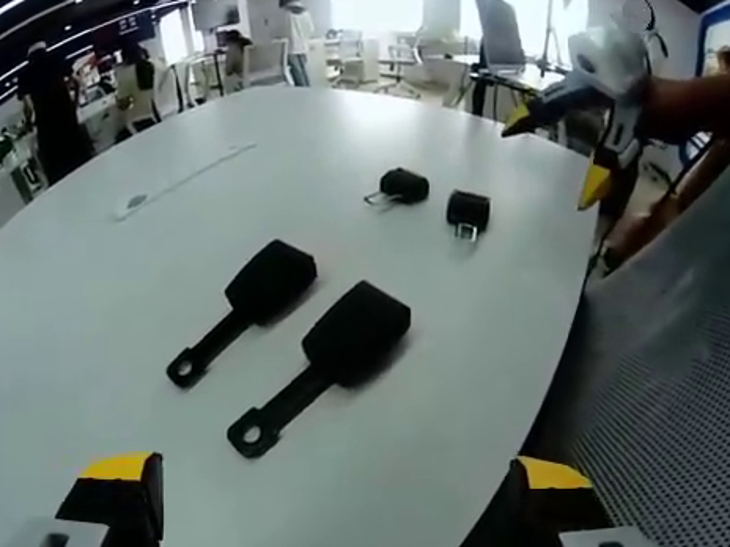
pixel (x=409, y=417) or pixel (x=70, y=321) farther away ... Pixel (x=70, y=321)
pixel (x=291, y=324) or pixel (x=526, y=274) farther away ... Pixel (x=526, y=274)
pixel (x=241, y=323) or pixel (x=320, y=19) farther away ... Pixel (x=320, y=19)
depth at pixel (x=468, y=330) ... 0.27 meters
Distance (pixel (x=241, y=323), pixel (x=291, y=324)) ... 0.04 meters
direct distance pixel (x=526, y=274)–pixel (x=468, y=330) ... 0.11 meters
